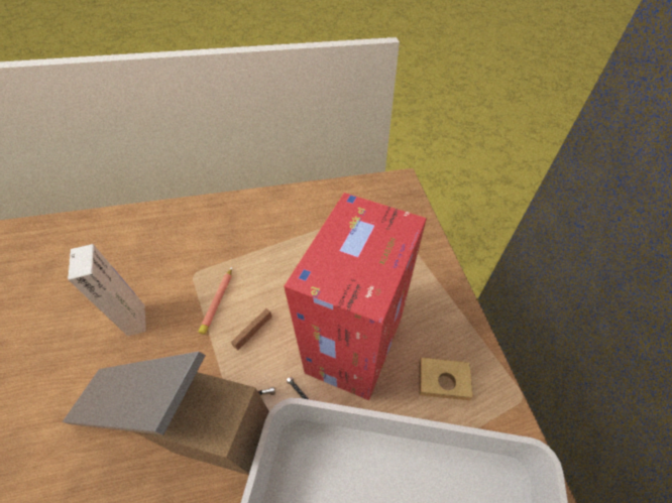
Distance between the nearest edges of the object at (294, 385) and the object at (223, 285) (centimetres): 12.6
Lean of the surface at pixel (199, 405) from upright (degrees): 90
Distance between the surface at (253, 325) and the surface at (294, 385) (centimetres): 9.5
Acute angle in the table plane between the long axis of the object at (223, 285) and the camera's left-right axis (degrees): 79
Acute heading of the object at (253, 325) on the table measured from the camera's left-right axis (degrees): 51
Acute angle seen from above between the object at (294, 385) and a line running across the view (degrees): 49
